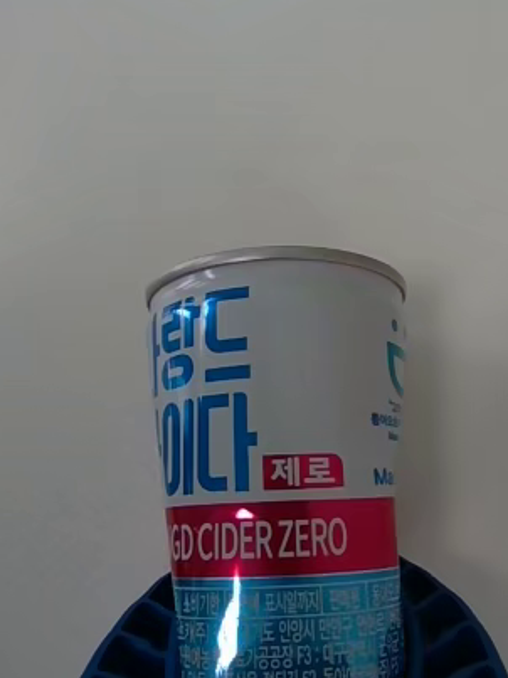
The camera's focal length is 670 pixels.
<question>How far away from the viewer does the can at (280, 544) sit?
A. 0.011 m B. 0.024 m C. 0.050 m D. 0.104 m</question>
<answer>D</answer>
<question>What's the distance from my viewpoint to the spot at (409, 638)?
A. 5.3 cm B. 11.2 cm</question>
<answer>B</answer>
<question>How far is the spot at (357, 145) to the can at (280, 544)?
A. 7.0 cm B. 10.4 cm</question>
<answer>B</answer>
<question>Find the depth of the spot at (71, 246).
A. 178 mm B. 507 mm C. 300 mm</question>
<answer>A</answer>
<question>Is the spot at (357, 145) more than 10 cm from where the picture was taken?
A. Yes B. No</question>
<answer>A</answer>
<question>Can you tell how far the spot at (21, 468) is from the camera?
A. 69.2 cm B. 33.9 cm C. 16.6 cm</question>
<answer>C</answer>
